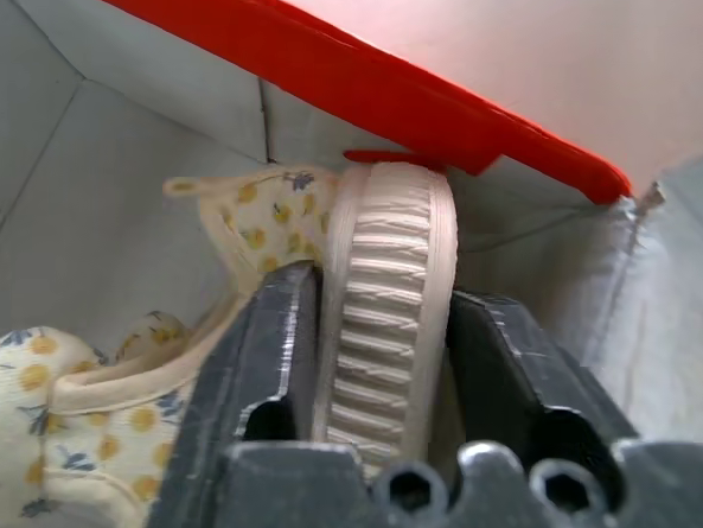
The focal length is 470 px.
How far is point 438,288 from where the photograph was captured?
0.09 meters

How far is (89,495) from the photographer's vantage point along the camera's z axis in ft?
0.34

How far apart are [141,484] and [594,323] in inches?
3.92

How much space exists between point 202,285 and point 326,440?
79mm

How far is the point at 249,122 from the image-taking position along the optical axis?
13.5 centimetres

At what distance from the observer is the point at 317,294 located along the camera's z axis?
9.6 centimetres

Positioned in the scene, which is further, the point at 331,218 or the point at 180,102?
the point at 180,102

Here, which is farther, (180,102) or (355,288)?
(180,102)

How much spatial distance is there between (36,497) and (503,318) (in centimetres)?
11.0

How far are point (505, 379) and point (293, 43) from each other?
68 mm

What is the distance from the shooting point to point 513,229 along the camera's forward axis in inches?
4.44

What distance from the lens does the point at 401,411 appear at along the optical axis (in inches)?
3.42

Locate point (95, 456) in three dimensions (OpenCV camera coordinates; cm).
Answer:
(-5.8, 4.3, 10.4)

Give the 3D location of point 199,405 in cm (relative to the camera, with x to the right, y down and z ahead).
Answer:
(-2.0, 1.8, 6.0)

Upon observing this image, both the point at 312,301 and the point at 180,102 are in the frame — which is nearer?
the point at 312,301

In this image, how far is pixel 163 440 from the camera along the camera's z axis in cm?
10.2

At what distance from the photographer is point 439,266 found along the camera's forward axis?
86 millimetres

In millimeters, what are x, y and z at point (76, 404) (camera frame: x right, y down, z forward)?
(-61, 31, 103)

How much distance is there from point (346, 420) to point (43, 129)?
0.468 feet

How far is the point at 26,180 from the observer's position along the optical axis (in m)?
0.15

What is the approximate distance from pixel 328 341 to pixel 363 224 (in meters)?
0.02
